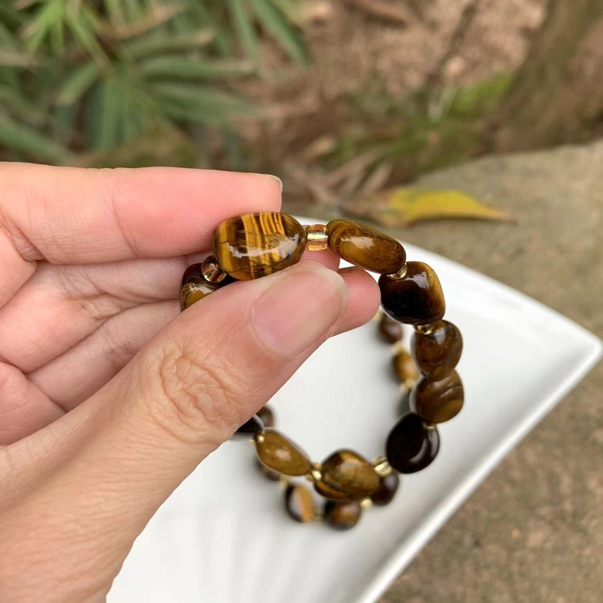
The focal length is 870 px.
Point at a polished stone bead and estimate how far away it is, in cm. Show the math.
Position in the image: (258, 244)
Opposite edges: (213, 251), (305, 236)
Size in the image = √((305 - 213)² + (251 - 236)²) = 93 px
Real size ≈ 1.5 cm
Depth = focal length · real size / size in the image = 870 · 1.5 / 93 = 14.0 cm
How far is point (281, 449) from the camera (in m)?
0.174
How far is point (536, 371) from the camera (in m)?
0.189
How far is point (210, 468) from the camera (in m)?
0.183
